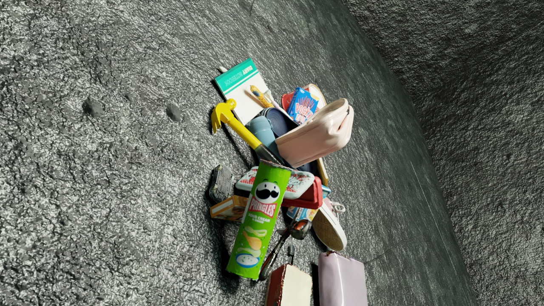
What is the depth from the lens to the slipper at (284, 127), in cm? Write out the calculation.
Edge pixels: (268, 108), (318, 174)
Real size parallel to the image plane ~ 24.5 cm
Size in pixels = sqrt((318 - 268)**2 + (174 - 108)**2) = 83 px
Focal length ~ 390 px
Depth = focal length * real size / size in pixels = 390 * 24.5 / 83 = 115.1 cm
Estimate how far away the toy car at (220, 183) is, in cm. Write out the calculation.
Edge pixels: (224, 165), (215, 203)
Real size parallel to the image plane ~ 8.8 cm
Size in pixels = sqrt((224 - 215)**2 + (203 - 165)**2) = 39 px
Depth = focal length * real size / size in pixels = 390 * 8.8 / 39 = 88.0 cm
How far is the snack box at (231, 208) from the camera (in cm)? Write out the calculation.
Edge pixels: (209, 208), (244, 208)
Real size parallel to the image plane ~ 7.8 cm
Size in pixels = 244 - 209 = 35 px
Depth = focal length * real size / size in pixels = 390 * 7.8 / 35 = 86.9 cm
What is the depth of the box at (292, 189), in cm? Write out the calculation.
Edge pixels: (236, 183), (322, 192)
Real size parallel to the image plane ~ 19.9 cm
Size in pixels = sqrt((322 - 236)**2 + (192 - 183)**2) = 86 px
Depth = focal length * real size / size in pixels = 390 * 19.9 / 86 = 90.2 cm
